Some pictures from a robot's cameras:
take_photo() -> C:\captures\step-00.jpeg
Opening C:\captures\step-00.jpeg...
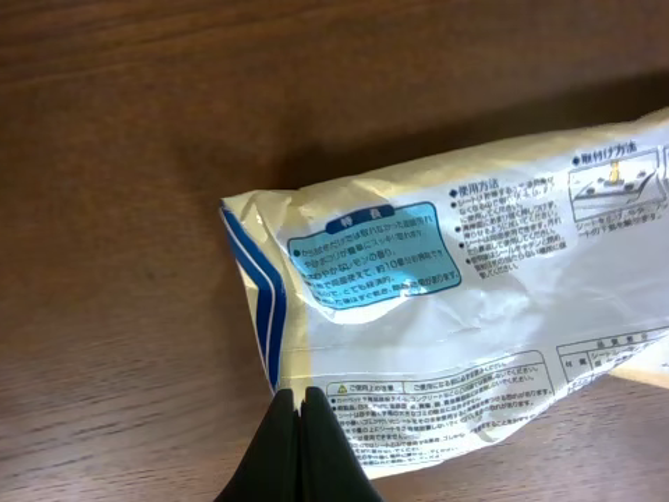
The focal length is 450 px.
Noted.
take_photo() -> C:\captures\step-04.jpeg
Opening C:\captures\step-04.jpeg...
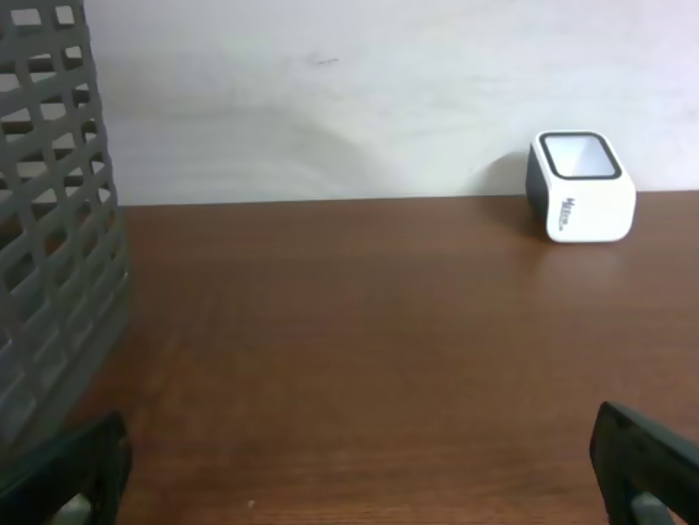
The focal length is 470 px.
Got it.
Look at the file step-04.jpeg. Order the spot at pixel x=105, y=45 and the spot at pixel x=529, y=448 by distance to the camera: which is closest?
The spot at pixel x=529, y=448
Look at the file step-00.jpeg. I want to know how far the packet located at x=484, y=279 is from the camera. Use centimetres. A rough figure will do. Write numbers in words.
Seventeen centimetres
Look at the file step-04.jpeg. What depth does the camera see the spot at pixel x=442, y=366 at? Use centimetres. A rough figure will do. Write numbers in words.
Thirty-five centimetres
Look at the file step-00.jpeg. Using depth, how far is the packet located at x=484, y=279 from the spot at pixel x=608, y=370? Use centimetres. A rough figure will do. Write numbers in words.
Six centimetres
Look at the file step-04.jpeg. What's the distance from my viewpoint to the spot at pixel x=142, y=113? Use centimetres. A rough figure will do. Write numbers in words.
Fifty-nine centimetres
